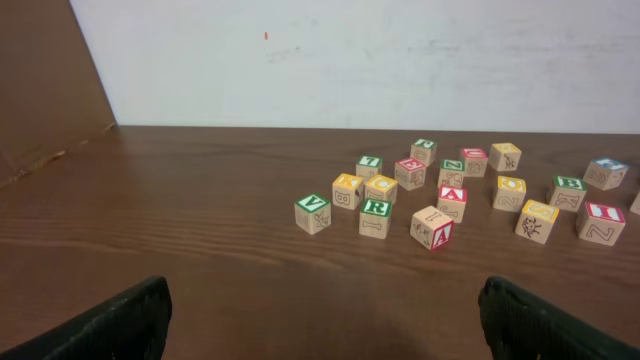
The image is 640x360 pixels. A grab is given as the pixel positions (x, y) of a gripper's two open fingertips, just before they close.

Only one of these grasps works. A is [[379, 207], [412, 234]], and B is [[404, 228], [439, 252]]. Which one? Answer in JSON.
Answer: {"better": "B", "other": "finger_hits_object"}

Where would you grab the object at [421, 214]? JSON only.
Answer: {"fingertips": [[401, 243], [463, 231]]}

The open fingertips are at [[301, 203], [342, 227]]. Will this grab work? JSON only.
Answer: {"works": true}

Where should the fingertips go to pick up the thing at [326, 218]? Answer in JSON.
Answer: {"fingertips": [[300, 240], [340, 210]]}

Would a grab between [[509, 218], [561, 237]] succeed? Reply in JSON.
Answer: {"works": true}

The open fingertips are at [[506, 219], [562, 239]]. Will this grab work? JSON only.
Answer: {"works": true}

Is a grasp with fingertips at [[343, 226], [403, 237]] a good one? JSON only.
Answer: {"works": true}

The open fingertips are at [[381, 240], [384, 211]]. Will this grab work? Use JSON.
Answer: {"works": true}

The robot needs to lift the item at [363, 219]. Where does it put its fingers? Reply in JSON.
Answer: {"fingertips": [[352, 219], [399, 228]]}

